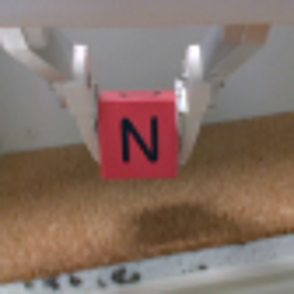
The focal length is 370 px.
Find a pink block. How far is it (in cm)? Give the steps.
Location: (138, 134)
Opposite edges: (138, 92), (138, 176)
Apparent size = 176 - 92 = 84 px
Real size ~ 4.0 cm
Distance from the camera = focal length * real size / apparent size = 370 * 4.0 / 84 = 17.6 cm
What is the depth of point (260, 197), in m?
0.201
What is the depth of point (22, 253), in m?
0.176
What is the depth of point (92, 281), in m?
0.157
